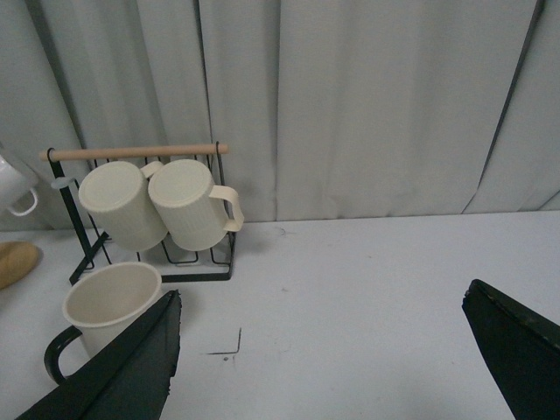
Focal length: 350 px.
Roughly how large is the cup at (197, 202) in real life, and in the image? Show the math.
Real size ≈ 11.8 cm
Opposite edges: (175, 161), (218, 241)
Apparent size = √((218 - 175)² + (241 - 161)²) = 91 px
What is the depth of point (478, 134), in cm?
52.4
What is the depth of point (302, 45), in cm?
44.4
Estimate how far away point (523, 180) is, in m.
0.584
